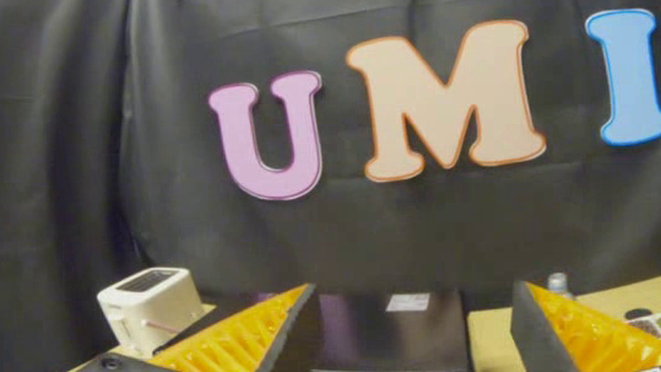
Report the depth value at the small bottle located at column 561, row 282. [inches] 18.3 inches
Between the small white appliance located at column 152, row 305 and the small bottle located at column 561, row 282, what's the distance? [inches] 26.6 inches
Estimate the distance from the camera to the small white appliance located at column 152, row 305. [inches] 26.2 inches
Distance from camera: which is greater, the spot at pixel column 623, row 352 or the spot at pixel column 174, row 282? the spot at pixel column 174, row 282
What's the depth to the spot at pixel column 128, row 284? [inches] 29.9 inches
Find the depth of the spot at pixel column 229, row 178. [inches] 36.5 inches
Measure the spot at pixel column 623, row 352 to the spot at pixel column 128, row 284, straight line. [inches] 34.4 inches
